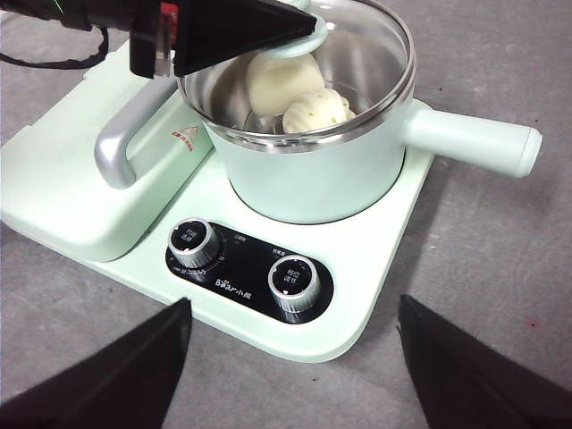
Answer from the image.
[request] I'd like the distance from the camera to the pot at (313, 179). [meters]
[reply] 0.266 m
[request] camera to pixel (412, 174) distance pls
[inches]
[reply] 12.7 in
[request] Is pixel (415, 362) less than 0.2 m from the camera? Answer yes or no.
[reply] yes
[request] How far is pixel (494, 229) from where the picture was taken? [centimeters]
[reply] 34.5 cm
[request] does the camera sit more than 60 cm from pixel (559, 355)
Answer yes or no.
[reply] no
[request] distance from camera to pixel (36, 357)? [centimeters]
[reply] 33.9 cm
